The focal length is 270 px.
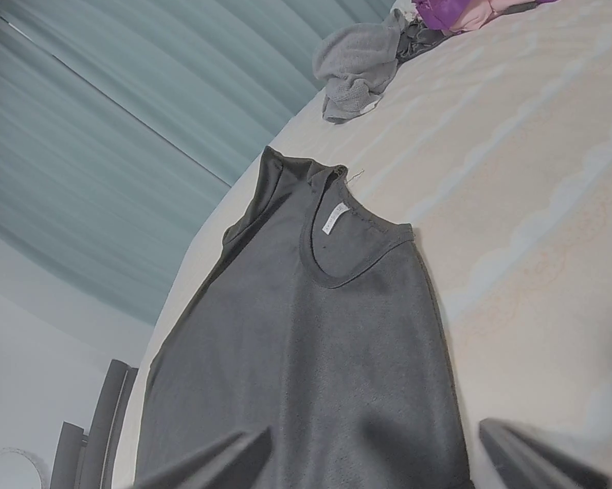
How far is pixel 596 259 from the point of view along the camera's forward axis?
6.4cm

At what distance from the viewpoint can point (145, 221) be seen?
6.063ft

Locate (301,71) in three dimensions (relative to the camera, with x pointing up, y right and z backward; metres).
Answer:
(0.970, -0.061, -1.413)

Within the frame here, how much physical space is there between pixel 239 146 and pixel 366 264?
1.626 meters

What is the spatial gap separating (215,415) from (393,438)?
0.203m

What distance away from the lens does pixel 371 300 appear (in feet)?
0.493

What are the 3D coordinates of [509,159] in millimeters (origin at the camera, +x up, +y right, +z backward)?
(58, 119, -131)

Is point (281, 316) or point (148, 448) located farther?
point (148, 448)

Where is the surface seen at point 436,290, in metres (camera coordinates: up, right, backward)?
(-0.022, 0.066, -0.122)

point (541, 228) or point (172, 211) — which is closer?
point (541, 228)

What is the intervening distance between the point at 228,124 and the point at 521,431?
1.763 metres

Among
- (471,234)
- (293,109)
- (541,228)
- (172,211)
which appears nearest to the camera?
(541,228)

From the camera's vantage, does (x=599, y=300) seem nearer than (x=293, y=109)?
Yes

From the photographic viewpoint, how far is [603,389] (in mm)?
41

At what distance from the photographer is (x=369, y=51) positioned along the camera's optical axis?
0.423 meters

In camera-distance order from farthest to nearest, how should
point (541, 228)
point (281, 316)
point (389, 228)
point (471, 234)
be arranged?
point (281, 316) → point (389, 228) → point (471, 234) → point (541, 228)

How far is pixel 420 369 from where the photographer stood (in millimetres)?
99

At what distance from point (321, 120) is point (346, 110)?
220 mm

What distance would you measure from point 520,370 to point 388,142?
254mm

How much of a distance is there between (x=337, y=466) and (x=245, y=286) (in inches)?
10.08

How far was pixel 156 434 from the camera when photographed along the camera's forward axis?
13.70 inches

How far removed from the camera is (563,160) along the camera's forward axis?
99 mm

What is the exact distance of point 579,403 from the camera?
4.5 cm
